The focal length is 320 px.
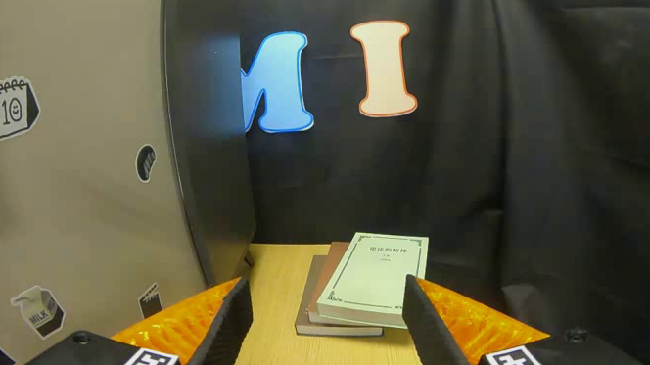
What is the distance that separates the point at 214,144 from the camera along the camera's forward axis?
475mm

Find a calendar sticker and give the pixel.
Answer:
(15,109)

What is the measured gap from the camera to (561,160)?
0.595 m

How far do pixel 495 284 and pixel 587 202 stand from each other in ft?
1.264

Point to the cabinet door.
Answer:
[90, 116]

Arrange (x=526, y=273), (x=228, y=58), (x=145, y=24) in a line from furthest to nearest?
1. (x=526, y=273)
2. (x=228, y=58)
3. (x=145, y=24)

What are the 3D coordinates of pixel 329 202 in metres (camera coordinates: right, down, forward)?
(0.013, 0.064, 0.896)

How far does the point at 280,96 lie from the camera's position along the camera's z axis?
2.619 feet

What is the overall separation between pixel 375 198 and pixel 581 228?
57.9 cm

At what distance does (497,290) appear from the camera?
75.7 centimetres

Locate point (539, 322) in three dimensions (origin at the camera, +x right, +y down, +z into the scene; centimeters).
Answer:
(57.4, 45.0, 62.2)

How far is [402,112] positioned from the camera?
31.29 inches

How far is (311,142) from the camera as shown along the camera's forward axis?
0.838 metres

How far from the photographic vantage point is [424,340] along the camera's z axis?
0.106 meters

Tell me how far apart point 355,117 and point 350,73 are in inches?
5.31

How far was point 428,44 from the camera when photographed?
0.731 meters

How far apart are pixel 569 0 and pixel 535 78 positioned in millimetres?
251

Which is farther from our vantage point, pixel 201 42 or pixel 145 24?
pixel 201 42

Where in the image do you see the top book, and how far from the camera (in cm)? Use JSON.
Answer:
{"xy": [374, 277], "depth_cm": 50.4}

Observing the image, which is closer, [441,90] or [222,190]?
[222,190]
